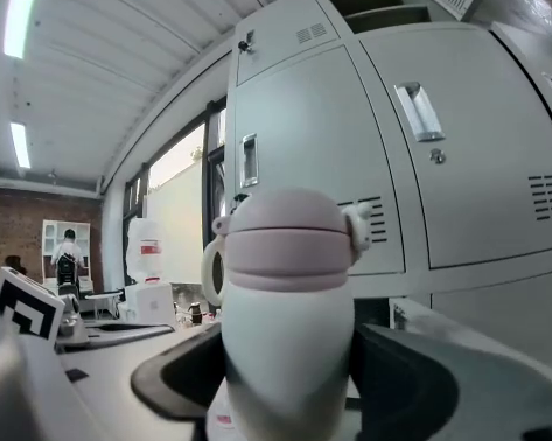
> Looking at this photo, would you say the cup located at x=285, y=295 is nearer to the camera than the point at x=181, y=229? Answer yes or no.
yes
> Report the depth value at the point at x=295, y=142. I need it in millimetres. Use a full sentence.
In camera coordinates, the point at x=295, y=142 has a depth of 280 millimetres.
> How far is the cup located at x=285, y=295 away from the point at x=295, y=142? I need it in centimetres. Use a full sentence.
The actual distance between the cup located at x=285, y=295 and the point at x=295, y=142 is close to 27.2 centimetres.
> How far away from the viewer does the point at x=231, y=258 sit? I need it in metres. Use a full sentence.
The point at x=231, y=258 has a depth from the camera of 0.070 metres.
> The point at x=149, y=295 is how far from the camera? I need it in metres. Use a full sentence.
The point at x=149, y=295 appears at a camera distance of 0.993 metres.
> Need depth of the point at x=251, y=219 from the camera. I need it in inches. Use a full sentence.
The z-distance from the camera to the point at x=251, y=219 is 2.7 inches.
